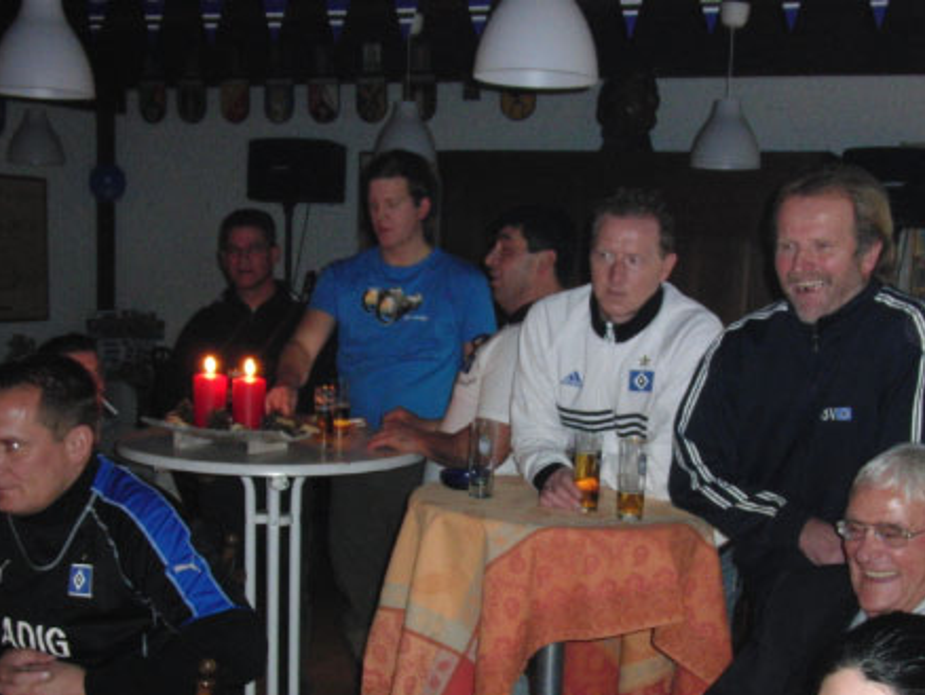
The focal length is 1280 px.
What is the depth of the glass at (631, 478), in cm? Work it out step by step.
Edges: (633, 434), (629, 521)
True size ≈ 15.8 cm
Size in pixels = √((633 − 629)² + (521 − 434)²) = 87 px
Distance from the camera = focal length × true size / size in pixels = 1280 × 15.8 / 87 = 232.5 cm
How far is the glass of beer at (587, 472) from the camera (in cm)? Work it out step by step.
Edges: (589, 431), (585, 512)
True size ≈ 15.3 cm
Size in pixels = √((589 − 585)² + (512 − 431)²) = 81 px
Distance from the camera = focal length × true size / size in pixels = 1280 × 15.3 / 81 = 241.8 cm
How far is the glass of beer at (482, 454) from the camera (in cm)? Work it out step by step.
Edges: (480, 419), (480, 498)
True size ≈ 15.9 cm
Size in pixels = 498 − 419 = 79 px
Distance from the camera = focal length × true size / size in pixels = 1280 × 15.9 / 79 = 257.6 cm
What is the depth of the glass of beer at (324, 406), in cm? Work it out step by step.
Edges: (326, 383), (323, 433)
True size ≈ 13.2 cm
Size in pixels = √((326 − 323)² + (433 − 383)²) = 50 px
Distance from the camera = focal length × true size / size in pixels = 1280 × 13.2 / 50 = 337.9 cm
